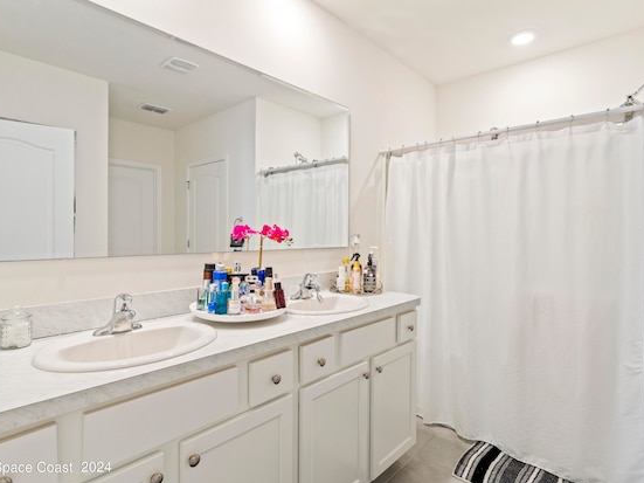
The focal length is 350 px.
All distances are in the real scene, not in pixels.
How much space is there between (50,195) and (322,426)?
1.24 meters

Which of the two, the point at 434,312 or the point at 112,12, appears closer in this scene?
the point at 112,12

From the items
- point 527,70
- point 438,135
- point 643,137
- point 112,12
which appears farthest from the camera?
point 438,135

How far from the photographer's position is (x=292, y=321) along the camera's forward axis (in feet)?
4.44

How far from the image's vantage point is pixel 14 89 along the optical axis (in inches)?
42.1

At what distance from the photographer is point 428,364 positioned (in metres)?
2.26

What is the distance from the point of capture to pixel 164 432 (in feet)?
2.88

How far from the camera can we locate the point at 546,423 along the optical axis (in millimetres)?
1844

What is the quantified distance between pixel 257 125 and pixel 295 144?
27 cm

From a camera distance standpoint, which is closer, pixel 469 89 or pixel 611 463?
pixel 611 463

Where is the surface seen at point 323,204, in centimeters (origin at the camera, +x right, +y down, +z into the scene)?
(1, -22, 204)

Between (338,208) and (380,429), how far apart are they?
3.94ft

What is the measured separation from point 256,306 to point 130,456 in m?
0.60

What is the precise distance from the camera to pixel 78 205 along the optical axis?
3.91ft

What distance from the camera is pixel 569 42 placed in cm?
232

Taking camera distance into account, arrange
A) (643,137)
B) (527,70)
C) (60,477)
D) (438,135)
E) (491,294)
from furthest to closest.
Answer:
(438,135) → (527,70) → (491,294) → (643,137) → (60,477)

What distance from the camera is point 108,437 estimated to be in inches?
31.2

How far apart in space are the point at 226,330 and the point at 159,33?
1.16m

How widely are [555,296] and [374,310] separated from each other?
1040 mm

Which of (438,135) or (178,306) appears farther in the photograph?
(438,135)

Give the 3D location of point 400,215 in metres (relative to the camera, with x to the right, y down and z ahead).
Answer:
(0.53, -0.17, 2.34)

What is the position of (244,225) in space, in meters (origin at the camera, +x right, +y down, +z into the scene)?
(-0.36, -0.08, 1.64)

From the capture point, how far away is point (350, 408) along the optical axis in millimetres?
1432
